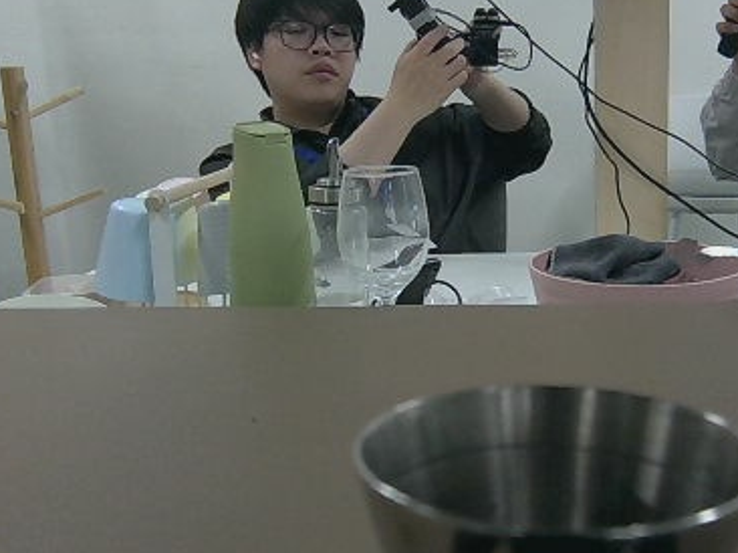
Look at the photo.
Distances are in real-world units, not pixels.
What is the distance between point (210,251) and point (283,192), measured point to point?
roughly 5.0 inches

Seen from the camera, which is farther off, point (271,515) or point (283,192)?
point (283,192)

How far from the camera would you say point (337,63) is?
roughly 59.1 inches

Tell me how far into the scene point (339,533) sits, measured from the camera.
roughly 14.5 inches

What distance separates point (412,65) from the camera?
roughly 52.6 inches

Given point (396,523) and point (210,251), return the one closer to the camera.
point (396,523)

